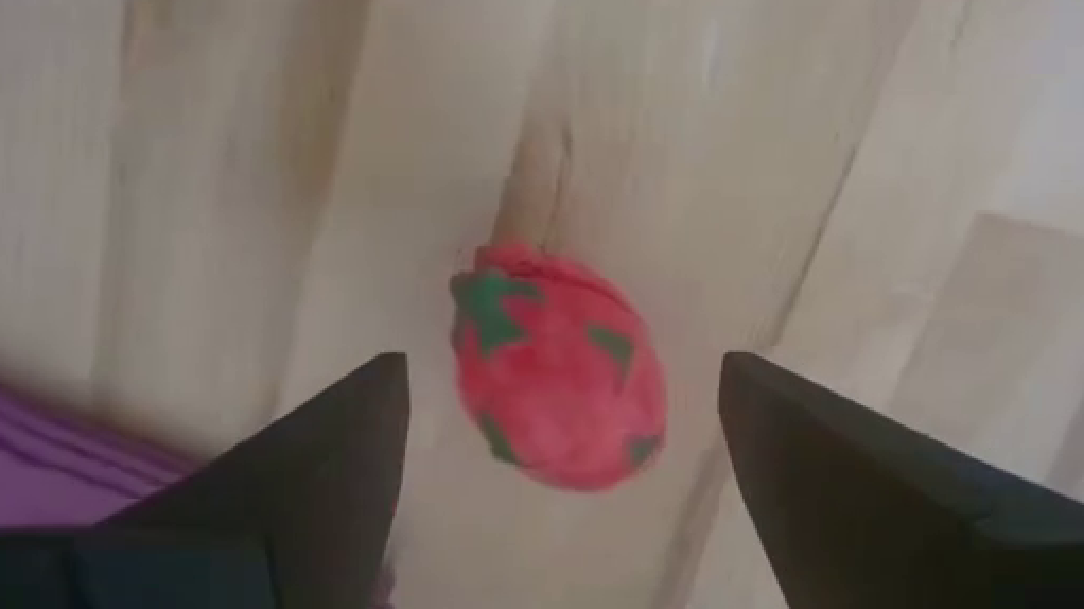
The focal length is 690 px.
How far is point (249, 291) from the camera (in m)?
0.175
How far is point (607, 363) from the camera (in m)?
0.150
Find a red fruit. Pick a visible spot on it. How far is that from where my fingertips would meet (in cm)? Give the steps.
Where the fingertips would meet: pixel (576, 374), depth ≈ 10.9 cm
Red fruit: pixel (561, 368), depth ≈ 14.9 cm
Forward = object depth - fingertip depth = 14.9 - 10.9 = 4.0 cm
Right of the fingertips ≈ 0.1 cm
Down from the fingertips ≈ 0.6 cm
Total distance = √(forward² + right² + down²) = √(4.0² + 0.1² + 0.6²) = 4.0 cm
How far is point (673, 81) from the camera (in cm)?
17.4
